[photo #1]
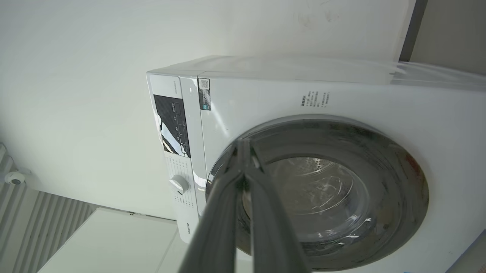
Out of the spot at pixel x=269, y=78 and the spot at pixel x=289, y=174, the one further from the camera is the spot at pixel x=289, y=174.
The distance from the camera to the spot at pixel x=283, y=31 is 0.817 meters.
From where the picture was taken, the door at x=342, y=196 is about 0.507 meters away.
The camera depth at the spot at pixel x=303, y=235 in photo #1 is 0.542 meters.
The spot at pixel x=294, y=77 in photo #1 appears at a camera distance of 0.357 meters.
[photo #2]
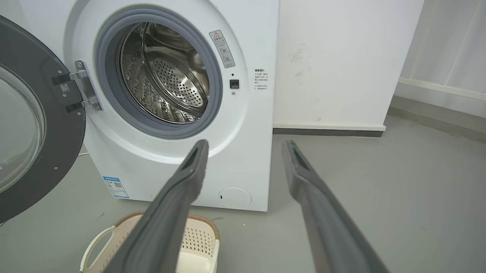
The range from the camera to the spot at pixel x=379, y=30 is 0.836 meters.
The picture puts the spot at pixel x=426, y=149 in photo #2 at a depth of 0.978 meters.
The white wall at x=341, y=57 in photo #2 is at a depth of 0.911 meters.
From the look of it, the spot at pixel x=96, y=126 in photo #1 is 1.218 meters from the camera.
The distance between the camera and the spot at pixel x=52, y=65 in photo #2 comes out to 0.422 meters.
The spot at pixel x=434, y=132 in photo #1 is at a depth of 0.335 meters.
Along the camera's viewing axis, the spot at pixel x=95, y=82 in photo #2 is 0.504 meters out.
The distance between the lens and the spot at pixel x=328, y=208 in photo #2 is 0.071 meters.
